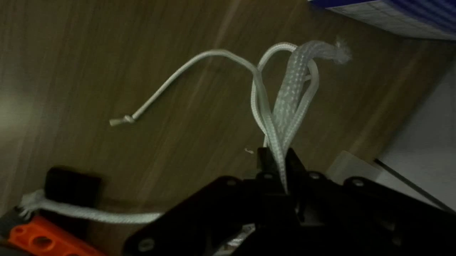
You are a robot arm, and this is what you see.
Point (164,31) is 0 in above the table.
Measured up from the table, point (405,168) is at 2 in.
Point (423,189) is 3 in above the table.
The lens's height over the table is 14 in.
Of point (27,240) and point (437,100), point (437,100) is lower.
